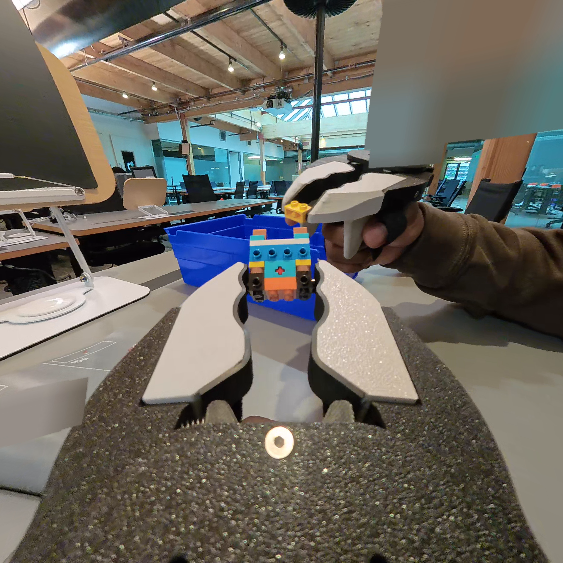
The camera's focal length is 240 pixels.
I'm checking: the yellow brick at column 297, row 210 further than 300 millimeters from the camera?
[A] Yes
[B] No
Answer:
[B]
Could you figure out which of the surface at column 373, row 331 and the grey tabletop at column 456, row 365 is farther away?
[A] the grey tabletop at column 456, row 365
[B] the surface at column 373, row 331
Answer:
[A]
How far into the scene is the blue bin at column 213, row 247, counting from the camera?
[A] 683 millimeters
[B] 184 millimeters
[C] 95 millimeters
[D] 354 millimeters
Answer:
[D]
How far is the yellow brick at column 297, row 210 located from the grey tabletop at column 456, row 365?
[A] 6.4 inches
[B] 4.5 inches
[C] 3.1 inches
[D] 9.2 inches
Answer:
[D]
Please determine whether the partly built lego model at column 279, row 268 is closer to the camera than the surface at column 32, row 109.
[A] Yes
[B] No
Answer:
[A]
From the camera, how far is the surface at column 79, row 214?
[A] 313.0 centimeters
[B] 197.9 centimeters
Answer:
[B]
